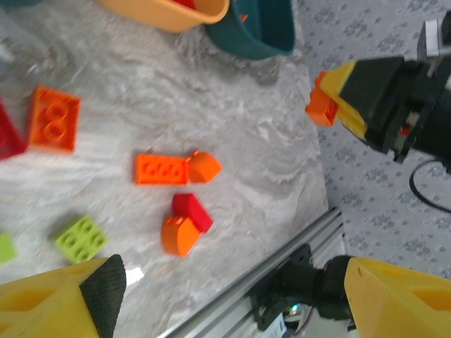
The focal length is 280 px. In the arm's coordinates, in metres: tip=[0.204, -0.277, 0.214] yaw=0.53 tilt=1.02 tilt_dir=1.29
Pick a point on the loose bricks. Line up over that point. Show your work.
Loose bricks: at (163, 170)
Going straight down, the gripper lands at: (43, 242)
Error right in the picture ≈ 0.105 m
Error up in the picture ≈ 0.073 m
Picture right, in the arm's axes = (cos(yaw), sin(yaw)) = (cos(0.53), sin(0.53)) = (0.863, 0.506)
Picture up, in the arm's axes = (-sin(yaw), cos(yaw)) = (-0.506, 0.863)
Move = error right × picture right + error up × picture up = 0.105 × (0.863, 0.506) + 0.073 × (-0.506, 0.863) = (0.054, 0.116) m
Target = tip + move = (0.204, -0.277) + (0.054, 0.116) = (0.258, -0.161) m
Length of the move = √(0.054² + 0.116²) = 0.128 m
Already lined up (within 0.02 m)? 0.128 ≥ 0.02, so no
